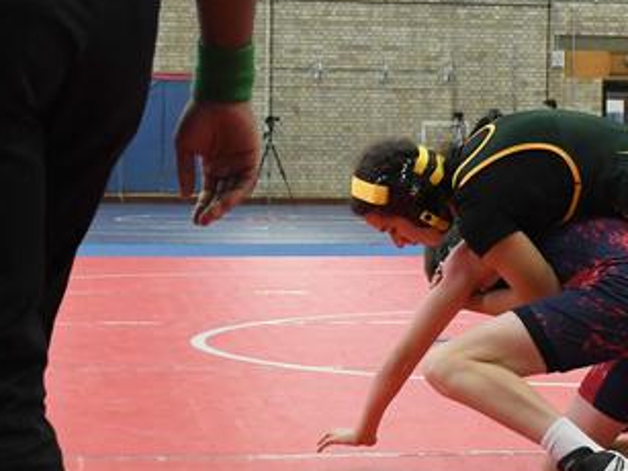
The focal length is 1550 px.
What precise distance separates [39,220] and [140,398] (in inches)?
146

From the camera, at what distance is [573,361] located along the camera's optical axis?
364 cm

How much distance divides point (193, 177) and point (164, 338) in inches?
204

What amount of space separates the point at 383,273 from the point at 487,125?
741 centimetres

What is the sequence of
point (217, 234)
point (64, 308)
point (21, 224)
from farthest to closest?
point (217, 234) → point (64, 308) → point (21, 224)

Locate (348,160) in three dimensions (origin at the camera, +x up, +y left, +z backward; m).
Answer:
(1.26, -0.59, -26.10)

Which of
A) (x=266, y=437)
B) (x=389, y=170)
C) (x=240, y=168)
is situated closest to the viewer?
(x=240, y=168)

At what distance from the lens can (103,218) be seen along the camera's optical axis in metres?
19.7

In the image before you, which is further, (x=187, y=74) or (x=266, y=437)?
(x=187, y=74)

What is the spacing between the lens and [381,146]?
12.7 feet

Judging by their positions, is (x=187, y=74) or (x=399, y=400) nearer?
(x=399, y=400)

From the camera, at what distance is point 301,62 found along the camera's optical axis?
25899 millimetres

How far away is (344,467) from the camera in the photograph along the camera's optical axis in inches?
167

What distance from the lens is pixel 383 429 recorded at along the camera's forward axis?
15.9 ft

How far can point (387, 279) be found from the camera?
10729 millimetres

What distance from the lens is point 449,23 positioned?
26.1m

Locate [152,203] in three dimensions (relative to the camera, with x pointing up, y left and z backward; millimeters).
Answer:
(510, 2567, -24946)

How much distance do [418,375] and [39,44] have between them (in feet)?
14.7

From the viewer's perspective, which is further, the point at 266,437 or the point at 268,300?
the point at 268,300

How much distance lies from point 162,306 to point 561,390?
11.5 feet

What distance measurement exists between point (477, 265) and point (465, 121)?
22842 millimetres

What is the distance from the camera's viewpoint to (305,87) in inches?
1021

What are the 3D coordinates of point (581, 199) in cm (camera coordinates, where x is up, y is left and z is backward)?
(9, -67, -382)
